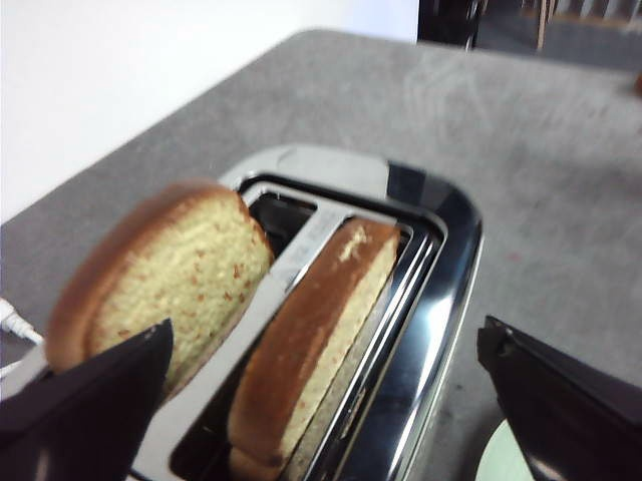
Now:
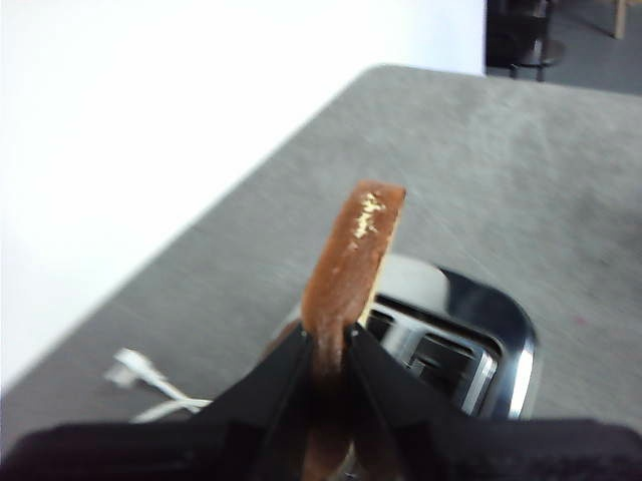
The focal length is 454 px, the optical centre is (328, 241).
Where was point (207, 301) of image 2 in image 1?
hidden
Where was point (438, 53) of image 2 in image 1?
[373, 31]
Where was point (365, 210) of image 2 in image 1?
moved
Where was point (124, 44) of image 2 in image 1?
out of view
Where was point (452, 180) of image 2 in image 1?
[386, 132]
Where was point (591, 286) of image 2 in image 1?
[525, 228]
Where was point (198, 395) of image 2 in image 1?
hidden
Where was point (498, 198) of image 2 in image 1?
[432, 149]
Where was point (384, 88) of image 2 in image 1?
[317, 48]
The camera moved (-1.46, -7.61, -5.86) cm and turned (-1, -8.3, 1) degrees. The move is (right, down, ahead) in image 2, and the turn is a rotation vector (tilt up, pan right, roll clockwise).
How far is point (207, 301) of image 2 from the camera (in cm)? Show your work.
In image 1: hidden, so can't triangulate
Estimated depth ≈ 59.5 cm
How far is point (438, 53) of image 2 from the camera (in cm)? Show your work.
In image 1: (373, 31)
Lens distortion: small
Corrected for the turn = (373, 31) rotated by (1, 8.3, -1) degrees = (438, 15)
Disparity in y = 15 - 53 = -38 px
Pixels from centre = 15 - 241 = -226 px
Depth = (focal length · move down - pixels from centre · move ahead) / disparity = (454 · (-7.61) - (-226) · (-5.86)) / (-38) = (-3454.94 - 1324.36) / (-38) = -4779.3 / (-38) = 125.8 cm
